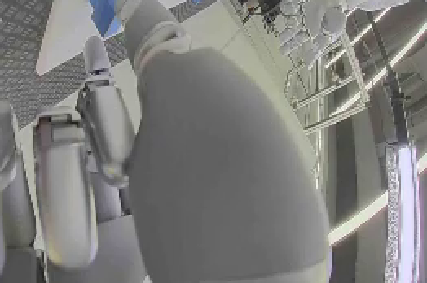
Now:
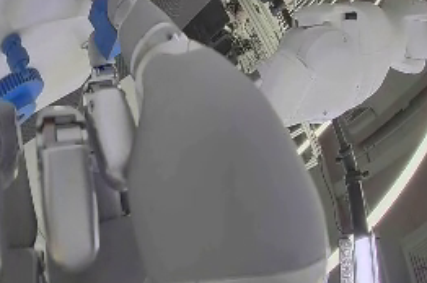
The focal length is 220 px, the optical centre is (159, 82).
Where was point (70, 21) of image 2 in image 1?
out of view
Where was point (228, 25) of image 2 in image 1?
out of view
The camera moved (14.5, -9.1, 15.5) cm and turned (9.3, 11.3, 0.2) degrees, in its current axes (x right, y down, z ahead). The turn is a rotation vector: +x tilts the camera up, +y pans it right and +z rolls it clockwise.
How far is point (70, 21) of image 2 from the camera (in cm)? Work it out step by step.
Match in image 1: out of view, so can't triangulate
Depth ≈ 15.7 cm
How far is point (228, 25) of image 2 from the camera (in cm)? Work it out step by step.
Match in image 1: out of view, so can't triangulate
Depth ≈ 178.2 cm
